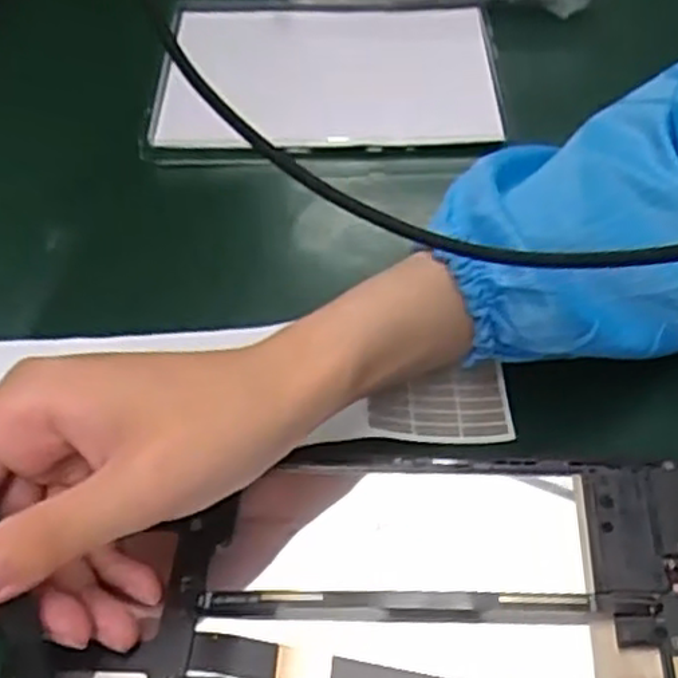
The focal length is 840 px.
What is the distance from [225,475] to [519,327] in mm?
131

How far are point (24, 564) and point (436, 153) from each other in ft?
1.076

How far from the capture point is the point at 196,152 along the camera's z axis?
494 millimetres

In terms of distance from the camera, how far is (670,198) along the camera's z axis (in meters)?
0.347

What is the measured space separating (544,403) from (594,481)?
0.237ft

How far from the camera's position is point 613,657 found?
26.6 cm

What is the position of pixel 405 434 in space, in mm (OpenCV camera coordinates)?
(29, 41, 354)

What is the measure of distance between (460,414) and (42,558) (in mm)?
181

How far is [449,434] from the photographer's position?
359 millimetres

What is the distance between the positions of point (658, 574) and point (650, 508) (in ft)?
0.087

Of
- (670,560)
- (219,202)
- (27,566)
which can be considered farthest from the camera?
(219,202)

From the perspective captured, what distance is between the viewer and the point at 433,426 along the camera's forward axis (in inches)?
14.16

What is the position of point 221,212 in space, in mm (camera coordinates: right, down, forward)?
(-61, -67, 474)

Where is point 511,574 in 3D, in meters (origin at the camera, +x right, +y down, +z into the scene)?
(0.070, 0.096, 0.330)

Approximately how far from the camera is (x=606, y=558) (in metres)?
0.286

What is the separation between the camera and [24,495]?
0.281 m

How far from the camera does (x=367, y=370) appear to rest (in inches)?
12.16

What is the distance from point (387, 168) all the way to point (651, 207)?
179 millimetres

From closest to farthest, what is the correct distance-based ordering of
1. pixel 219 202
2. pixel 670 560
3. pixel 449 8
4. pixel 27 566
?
1. pixel 27 566
2. pixel 670 560
3. pixel 219 202
4. pixel 449 8

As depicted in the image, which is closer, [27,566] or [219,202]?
[27,566]

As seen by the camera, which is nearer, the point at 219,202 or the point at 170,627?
the point at 170,627

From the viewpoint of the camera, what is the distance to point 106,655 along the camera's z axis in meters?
0.280
